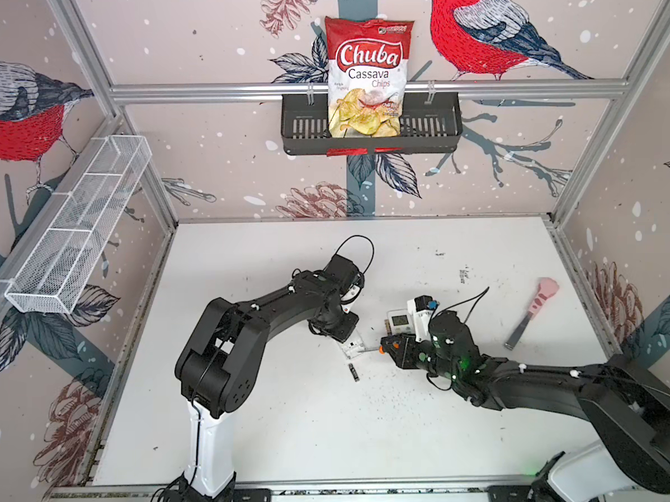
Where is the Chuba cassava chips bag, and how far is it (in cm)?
(367, 61), 84.3 cm
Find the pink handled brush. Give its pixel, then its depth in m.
(548, 287), 1.042 m
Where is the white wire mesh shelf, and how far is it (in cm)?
(51, 274), 71.8 cm
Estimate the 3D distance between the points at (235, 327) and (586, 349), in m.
0.835
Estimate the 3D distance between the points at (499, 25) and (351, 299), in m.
0.669
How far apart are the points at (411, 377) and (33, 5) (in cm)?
104.4
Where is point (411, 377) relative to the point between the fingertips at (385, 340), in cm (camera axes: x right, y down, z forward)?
6.2, 8.9, 2.8
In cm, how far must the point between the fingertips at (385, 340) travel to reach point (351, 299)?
12.4
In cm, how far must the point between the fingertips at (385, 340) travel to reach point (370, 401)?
13.5
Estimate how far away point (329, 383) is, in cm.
90.7
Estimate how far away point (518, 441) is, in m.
0.825
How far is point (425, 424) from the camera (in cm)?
84.9
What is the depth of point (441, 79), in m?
0.962
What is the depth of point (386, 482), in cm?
79.9
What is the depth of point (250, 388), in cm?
55.0
